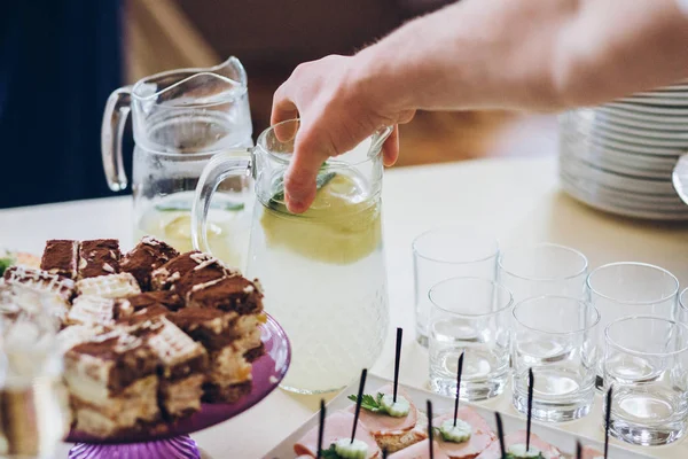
Query: For my lab report, what is the width of the empty drinking glass seen at (555, 356)? Measure in m.
Result: 0.069
Query: How wide is the tiramisu slice seen at (112, 383) from the gripper's point of view? Measure in m.
Result: 0.056
Query: How long is the empty drinking glass seen at (555, 356) physically? Measure in m.
Result: 0.100
